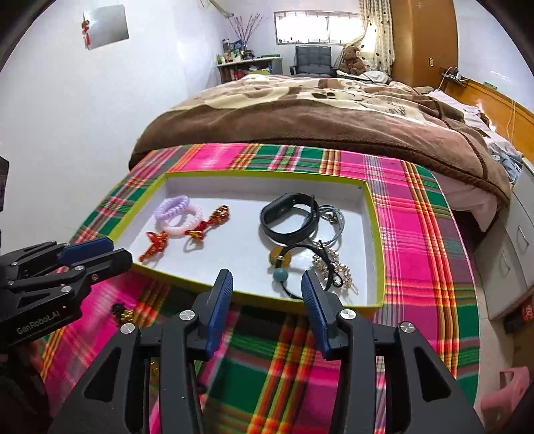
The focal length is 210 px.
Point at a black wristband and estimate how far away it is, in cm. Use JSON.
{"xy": [282, 205], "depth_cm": 22.1}
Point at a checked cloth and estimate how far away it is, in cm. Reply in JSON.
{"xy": [267, 380], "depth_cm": 11.9}
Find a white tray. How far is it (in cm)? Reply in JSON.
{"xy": [238, 246], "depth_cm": 20.8}
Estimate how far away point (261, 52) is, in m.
2.058
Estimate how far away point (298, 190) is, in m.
0.244
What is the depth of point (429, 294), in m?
0.142
